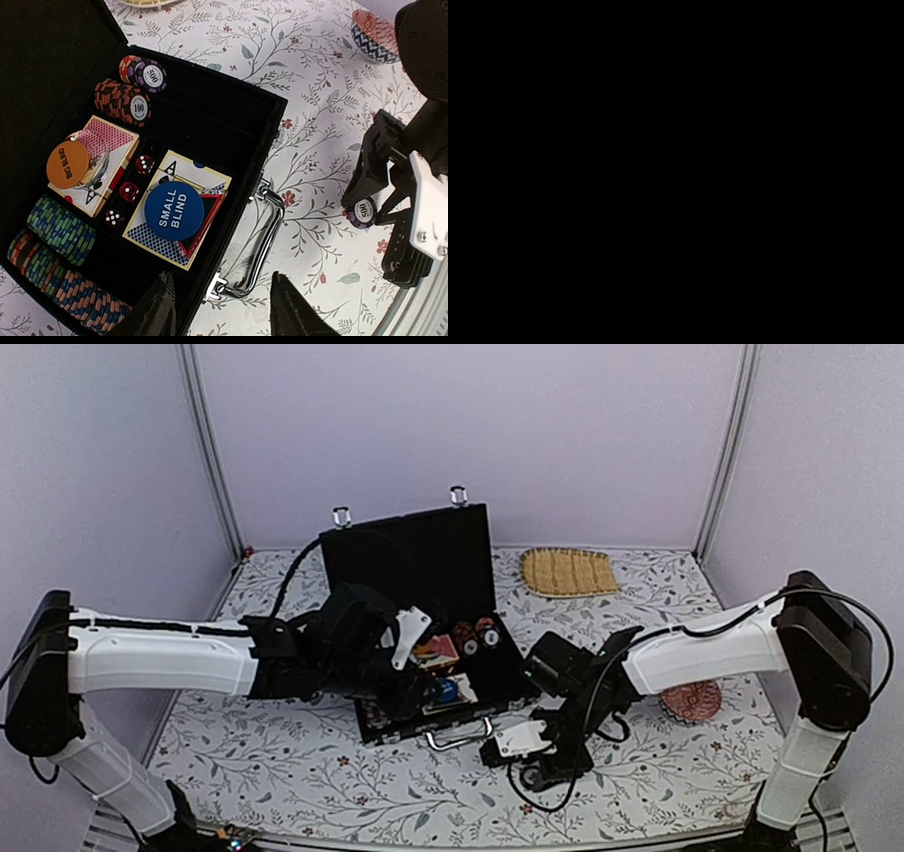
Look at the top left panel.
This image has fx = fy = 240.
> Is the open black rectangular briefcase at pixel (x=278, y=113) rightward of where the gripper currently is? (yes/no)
Yes
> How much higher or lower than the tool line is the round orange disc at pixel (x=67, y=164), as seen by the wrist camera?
Up: 0.5 cm
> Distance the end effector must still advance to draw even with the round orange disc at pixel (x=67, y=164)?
11.0 cm
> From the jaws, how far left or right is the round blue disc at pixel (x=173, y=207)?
Left: 3.9 cm
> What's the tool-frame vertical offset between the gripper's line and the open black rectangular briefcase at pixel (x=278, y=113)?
Up: 3.4 cm
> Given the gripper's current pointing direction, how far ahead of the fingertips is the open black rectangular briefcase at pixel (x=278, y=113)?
17.2 cm
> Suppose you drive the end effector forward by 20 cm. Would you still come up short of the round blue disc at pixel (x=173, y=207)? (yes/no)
No
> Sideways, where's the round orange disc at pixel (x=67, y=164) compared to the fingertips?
Left: 14.5 cm
